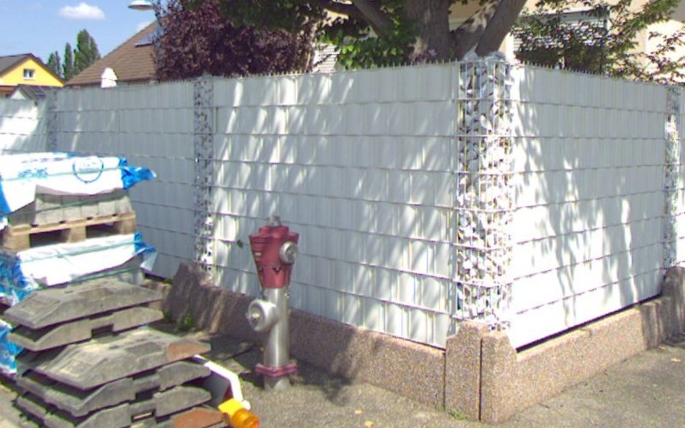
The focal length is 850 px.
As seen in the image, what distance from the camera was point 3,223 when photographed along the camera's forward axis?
495 centimetres

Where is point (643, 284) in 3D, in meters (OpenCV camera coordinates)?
(2.28, 0.50, 6.53)

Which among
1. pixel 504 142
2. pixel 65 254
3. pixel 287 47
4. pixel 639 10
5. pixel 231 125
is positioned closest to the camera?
pixel 504 142

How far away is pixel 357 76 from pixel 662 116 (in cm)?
270

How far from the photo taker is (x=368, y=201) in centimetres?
548

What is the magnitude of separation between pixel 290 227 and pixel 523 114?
1.91 m

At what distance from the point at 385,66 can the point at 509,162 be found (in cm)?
157

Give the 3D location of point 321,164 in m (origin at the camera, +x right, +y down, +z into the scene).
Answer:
(-0.14, -0.33, 5.81)

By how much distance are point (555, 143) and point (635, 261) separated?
157 centimetres

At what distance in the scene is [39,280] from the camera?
5.02 m

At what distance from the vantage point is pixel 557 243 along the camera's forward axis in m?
5.41

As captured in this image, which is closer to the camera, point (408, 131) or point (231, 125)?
point (408, 131)

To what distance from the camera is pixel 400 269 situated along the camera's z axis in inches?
210

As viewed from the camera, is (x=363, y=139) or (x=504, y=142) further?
(x=363, y=139)

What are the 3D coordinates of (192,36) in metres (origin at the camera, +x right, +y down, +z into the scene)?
(-2.98, -3.40, 16.76)

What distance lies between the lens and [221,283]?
22.3ft

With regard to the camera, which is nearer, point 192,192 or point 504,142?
point 504,142

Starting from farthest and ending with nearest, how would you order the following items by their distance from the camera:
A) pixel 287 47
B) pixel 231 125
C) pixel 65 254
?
1. pixel 287 47
2. pixel 231 125
3. pixel 65 254

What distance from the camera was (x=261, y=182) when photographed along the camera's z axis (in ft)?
20.6

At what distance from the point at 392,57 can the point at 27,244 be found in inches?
111

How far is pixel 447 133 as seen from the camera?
5.00m

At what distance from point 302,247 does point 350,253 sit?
512mm

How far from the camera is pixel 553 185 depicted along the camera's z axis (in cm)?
531
